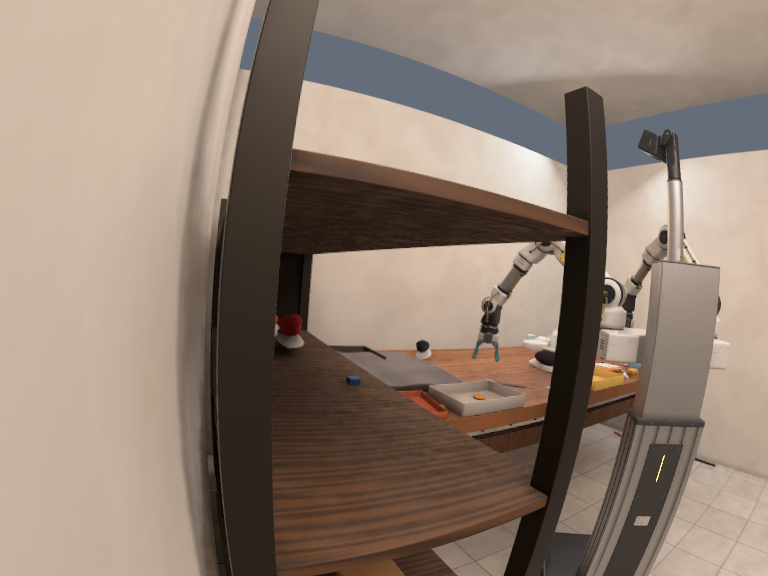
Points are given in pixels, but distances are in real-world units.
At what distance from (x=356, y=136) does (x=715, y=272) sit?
218.5 centimetres

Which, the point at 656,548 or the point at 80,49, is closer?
the point at 80,49

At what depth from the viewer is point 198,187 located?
1.305 feet

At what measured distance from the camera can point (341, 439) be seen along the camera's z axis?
0.725 metres

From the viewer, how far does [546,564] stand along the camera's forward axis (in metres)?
1.042

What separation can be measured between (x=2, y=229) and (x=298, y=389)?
1.053 meters

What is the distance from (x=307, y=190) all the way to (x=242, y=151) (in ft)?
0.369

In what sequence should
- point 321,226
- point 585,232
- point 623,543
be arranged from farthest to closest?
1. point 623,543
2. point 321,226
3. point 585,232

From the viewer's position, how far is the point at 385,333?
2585 millimetres

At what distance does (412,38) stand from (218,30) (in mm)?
2769

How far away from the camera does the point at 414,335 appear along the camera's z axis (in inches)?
105.71

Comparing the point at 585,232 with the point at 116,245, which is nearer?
the point at 116,245

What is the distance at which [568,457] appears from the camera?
1.726ft

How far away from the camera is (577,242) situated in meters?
0.528

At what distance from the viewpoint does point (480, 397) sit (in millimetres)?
1362

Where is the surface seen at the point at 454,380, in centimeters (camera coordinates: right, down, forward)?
(28.5, 37.3, 150.3)

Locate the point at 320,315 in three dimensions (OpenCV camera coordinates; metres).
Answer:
(-0.398, 0.172, 2.381)

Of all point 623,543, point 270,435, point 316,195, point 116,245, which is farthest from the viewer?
point 623,543

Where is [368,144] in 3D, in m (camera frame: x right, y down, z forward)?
(-0.103, -0.958, 2.442)

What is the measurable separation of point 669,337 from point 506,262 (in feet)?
7.444

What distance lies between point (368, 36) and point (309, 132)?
97.8 centimetres

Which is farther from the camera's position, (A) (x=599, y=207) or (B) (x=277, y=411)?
(B) (x=277, y=411)

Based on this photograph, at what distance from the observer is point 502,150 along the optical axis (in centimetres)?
294.8
